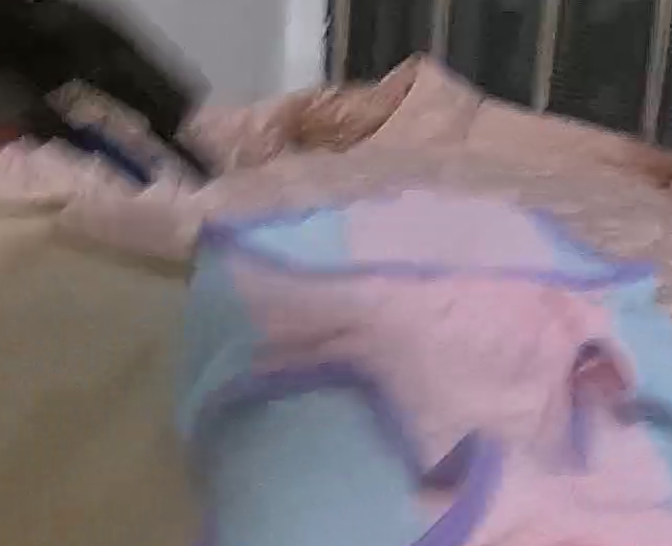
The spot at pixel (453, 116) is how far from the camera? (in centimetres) 88.2 centimetres
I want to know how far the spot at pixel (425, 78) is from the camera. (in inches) 34.9 inches
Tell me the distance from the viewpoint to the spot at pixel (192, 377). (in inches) 12.9 inches
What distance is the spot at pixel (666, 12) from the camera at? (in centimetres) 80.5 centimetres
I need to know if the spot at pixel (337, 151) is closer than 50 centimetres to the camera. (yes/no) No
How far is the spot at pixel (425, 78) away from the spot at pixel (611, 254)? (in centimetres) 39.9 centimetres
